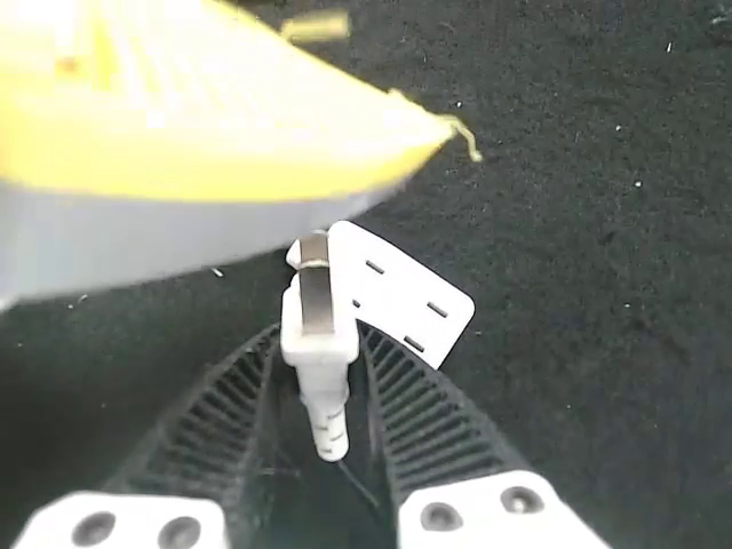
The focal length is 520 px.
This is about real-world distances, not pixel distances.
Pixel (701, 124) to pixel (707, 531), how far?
Approx. 5.7 inches.

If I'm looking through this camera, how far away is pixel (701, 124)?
Approx. 7.8 inches.

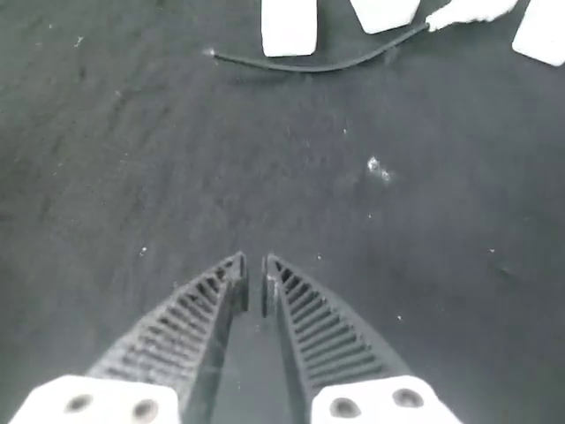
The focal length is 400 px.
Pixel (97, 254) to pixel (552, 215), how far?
Approx. 8.8 inches.

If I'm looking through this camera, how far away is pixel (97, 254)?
Approx. 7.9 inches.

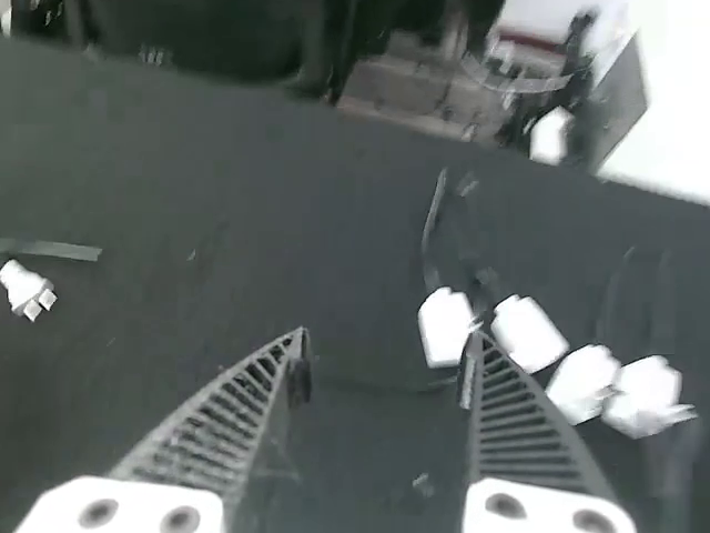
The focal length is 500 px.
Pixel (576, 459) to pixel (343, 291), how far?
Approx. 12.4 inches.

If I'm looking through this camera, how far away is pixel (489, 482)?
Approx. 3.1 inches.

